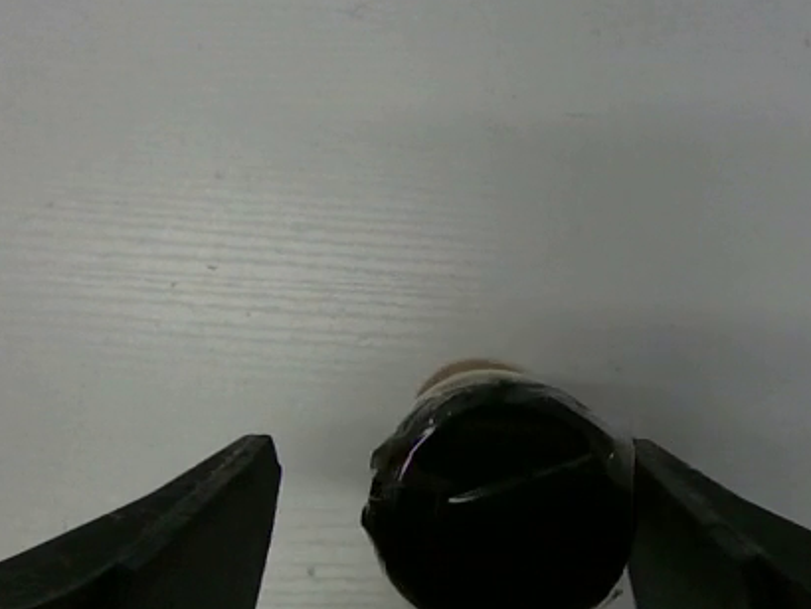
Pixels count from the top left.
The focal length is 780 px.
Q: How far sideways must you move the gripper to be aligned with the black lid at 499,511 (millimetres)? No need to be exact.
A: right: 9
